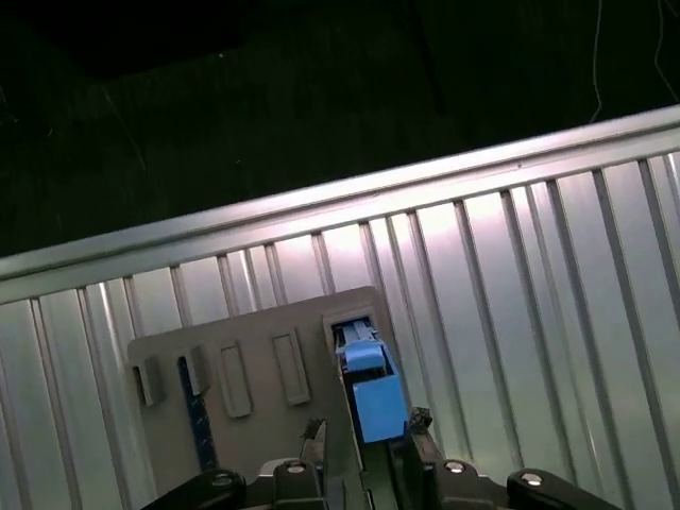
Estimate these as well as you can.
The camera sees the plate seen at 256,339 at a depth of 331 mm.
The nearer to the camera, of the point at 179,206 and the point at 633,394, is the point at 633,394.
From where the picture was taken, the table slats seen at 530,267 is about 344 mm away.
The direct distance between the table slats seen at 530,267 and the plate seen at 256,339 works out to 230 mm.
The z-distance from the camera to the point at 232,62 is 1143 mm.
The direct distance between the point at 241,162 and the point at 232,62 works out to 279 mm.
